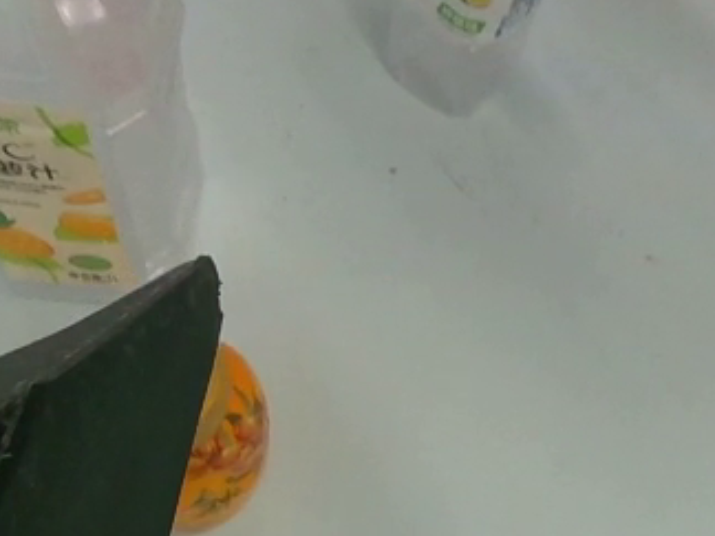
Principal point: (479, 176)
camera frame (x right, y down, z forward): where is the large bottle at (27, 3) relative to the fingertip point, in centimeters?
(-12.5, -6.6, 9.0)

